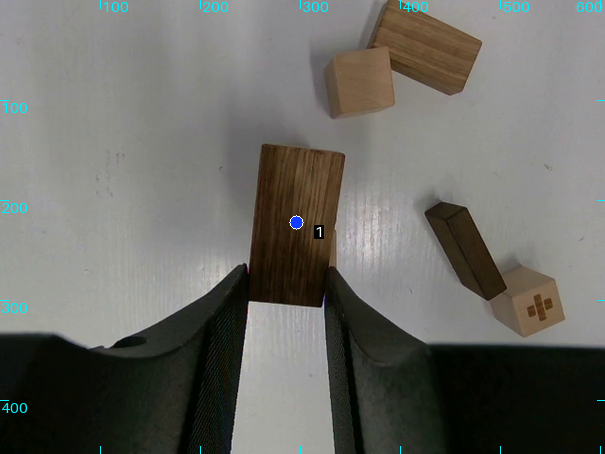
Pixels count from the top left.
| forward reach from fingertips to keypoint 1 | 6 millimetres |
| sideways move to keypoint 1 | 4 millimetres right |
